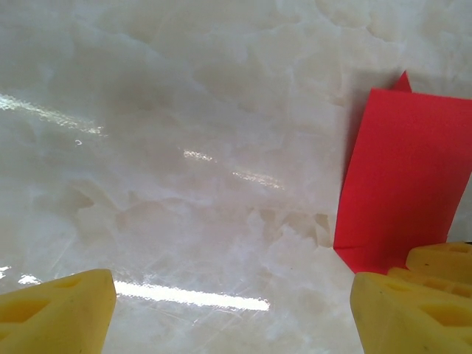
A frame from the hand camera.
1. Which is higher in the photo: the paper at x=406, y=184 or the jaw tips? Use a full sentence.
The paper at x=406, y=184 is higher in the photo.
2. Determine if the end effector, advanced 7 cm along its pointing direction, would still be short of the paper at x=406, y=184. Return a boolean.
true
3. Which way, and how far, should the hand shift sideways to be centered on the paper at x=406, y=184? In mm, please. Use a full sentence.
The horizontal offset in the image from the tool tip to the paper at x=406, y=184 is 111 mm to the right.
